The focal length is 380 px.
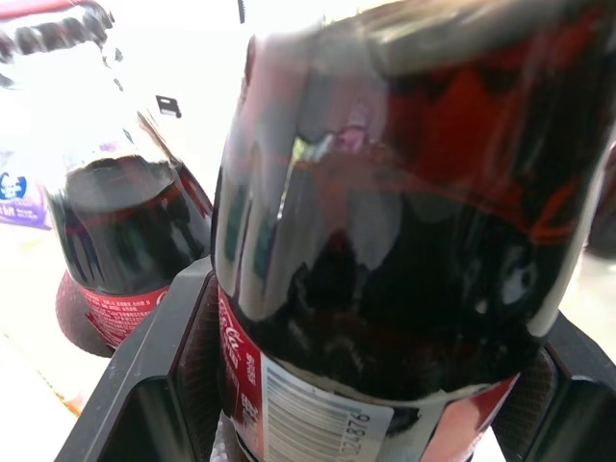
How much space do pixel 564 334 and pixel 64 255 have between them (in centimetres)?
13.0

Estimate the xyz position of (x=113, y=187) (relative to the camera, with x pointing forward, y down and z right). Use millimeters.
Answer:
(108, -13, -55)

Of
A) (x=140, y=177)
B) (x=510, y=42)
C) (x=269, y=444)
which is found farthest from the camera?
(x=140, y=177)

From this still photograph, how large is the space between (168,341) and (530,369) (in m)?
0.060

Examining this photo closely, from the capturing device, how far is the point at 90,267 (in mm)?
114

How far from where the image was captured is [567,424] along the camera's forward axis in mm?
60

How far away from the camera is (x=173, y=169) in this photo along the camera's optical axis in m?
0.121

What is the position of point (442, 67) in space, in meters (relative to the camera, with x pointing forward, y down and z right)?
(0.042, -0.018, 0.015)

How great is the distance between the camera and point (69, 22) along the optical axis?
3.26 inches

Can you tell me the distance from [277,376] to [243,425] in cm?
1.8

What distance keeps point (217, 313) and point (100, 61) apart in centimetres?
6.9

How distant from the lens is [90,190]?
0.106 metres

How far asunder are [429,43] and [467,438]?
60mm

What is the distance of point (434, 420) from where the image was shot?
56 millimetres

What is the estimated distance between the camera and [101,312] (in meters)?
0.121

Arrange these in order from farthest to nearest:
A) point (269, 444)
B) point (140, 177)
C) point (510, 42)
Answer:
point (140, 177)
point (269, 444)
point (510, 42)

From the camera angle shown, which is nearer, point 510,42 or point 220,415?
point 510,42

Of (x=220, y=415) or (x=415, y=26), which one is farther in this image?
(x=220, y=415)

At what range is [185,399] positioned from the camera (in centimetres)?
6.1

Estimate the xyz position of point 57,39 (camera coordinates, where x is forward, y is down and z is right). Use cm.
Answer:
(8.3, -4.3, -5.5)

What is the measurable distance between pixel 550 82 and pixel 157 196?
10.2 cm

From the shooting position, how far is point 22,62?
84 mm
